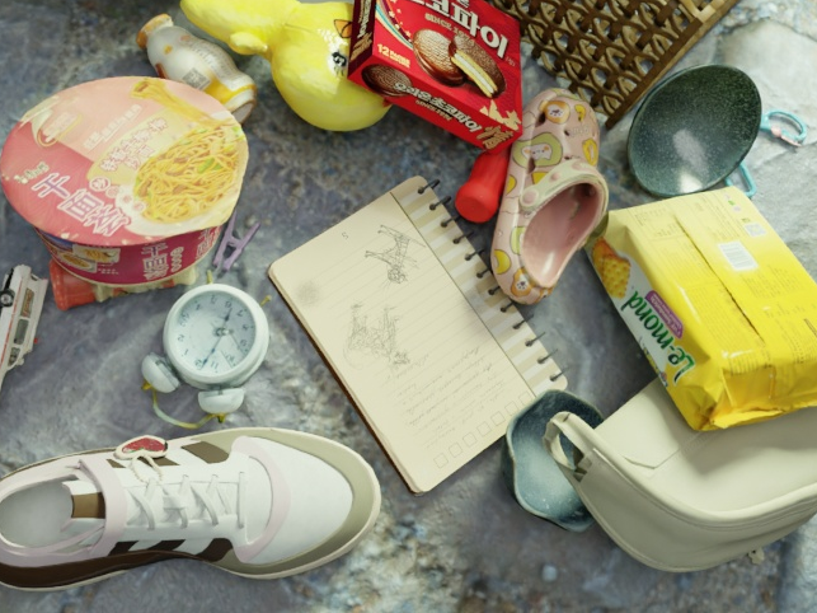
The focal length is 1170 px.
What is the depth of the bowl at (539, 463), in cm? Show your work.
Edges: (556, 389), (557, 526)
True size across the view ≈ 10.9 cm
Size in the image = √((557 - 556)² + (526 - 389)²) = 137 px
Distance from the camera = focal length · true size / size in the image = 1170 · 10.9 / 137 = 93.1 cm
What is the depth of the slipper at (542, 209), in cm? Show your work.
Edges: (569, 91), (524, 304)
True size across the view ≈ 18.5 cm
Size in the image = √((569 - 524)² + (304 - 91)²) = 218 px
Distance from the camera = focal length · true size / size in the image = 1170 · 18.5 / 218 = 99.3 cm
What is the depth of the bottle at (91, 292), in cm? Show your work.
Edges: (49, 272), (200, 274)
True size across the view ≈ 12.0 cm
Size in the image = √((200 - 49)² + (274 - 272)²) = 151 px
Distance from the camera = focal length · true size / size in the image = 1170 · 12.0 / 151 = 93.0 cm
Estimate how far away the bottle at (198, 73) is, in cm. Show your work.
Edges: (138, 32), (255, 104)
True size across the view ≈ 11.6 cm
Size in the image = √((255 - 138)² + (104 - 32)²) = 137 px
Distance from the camera = focal length · true size / size in the image = 1170 · 11.6 / 137 = 99.1 cm
